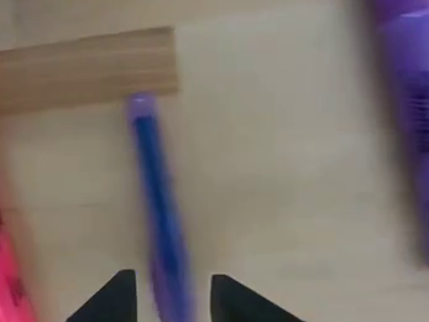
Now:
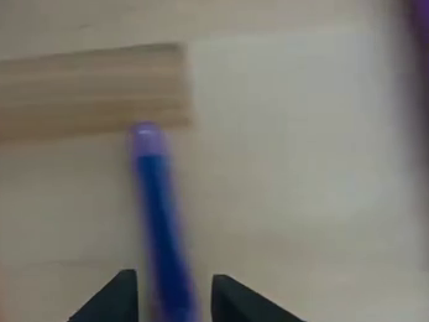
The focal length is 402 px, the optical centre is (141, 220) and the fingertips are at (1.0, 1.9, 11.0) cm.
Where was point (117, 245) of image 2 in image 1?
[122, 189]
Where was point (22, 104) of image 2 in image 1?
[47, 80]
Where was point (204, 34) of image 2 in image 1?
[189, 17]
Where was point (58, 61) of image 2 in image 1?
[74, 45]
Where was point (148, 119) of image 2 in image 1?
[145, 89]
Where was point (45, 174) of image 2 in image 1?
[65, 134]
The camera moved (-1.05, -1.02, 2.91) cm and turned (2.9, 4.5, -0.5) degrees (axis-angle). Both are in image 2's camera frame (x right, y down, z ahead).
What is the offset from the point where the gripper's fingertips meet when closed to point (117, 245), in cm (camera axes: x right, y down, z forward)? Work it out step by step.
In image 1: (122, 189)
Lens distortion: small
Without the rotation = (122, 189) rotated by (-2.9, -4.5, 0.5) degrees = (90, 209)
Disparity in y = 209 - 245 = -36 px
Pixels from centre = 209 - 220 = -11 px
Depth = (focal length × move down - pixels from centre × move ahead) / disparity = (402 × (-1.02) - (-11) × 2.91) / (-36) = (-410.04 - (-32.01)) / (-36) = -378.03 / (-36) = 10.5 cm
Right of the camera = (x - centre x) × depth / focal length = (117 - 141) × 10.5 / 402 = -0.6 cm
Down from the camera = (y - centre y) × depth / focal length = (245 - 220) × 10.5 / 402 = 0.7 cm
Offset = (right, down, depth) - fingertips = (-0.6, 0.7, 10.5) - (1.0, 1.9, 11.0) = (-1.6, -1.2, -0.5) cm
Between the fingers? maybe
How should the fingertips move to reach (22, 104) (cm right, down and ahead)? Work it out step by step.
In image 1: (47, 80)
Lens distortion: small
Without the rotation = (47, 80) rotated by (-2.9, -4.5, 0.5) degrees = (16, 99)
Disparity in x = 16 - 22 = -6 px, too small to triangulate
Estimated depth ≈ 10.3 cm
Right of the camera = (x - centre x) × depth / focal length = (22 - 141) × 10.3 / 402 = -3.0 cm
Down from the camera = (y - centre y) × depth / focal length = (104 - 220) × 10.3 / 402 = -3.0 cm
Offset = (right, down, depth) - fingertips = (-3.0, -3.0, 10.3) - (1.0, 1.9, 11.0) = (-4.0, -4.9, -0.7) cm
Between the fingers? no
